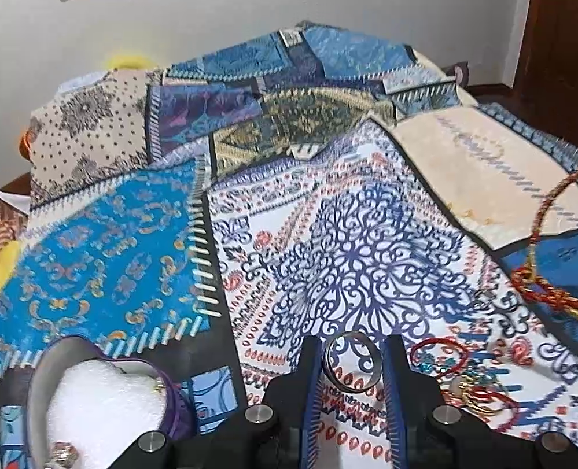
**Report the depth value at the patchwork bedspread located at (353, 244). (Unit: inches) No need to be exact.**
Approx. 7 inches

**How far away from the viewer does point (285, 213) sit in inches? No need to be exact.**
Approx. 11 inches

**Which would the camera see as farther away: point (245, 130) or point (420, 109)?**
Point (420, 109)

**Estimate how far from the lens point (350, 376) is. (Unit: inches) No need to be exact.**
Approx. 6 inches

**What is the depth value of point (339, 39) in inches? No need to be exact.**
Approx. 27 inches

**How far is point (294, 183) from me, looking through this camera in inches? No need to be exact.**
Approx. 12 inches

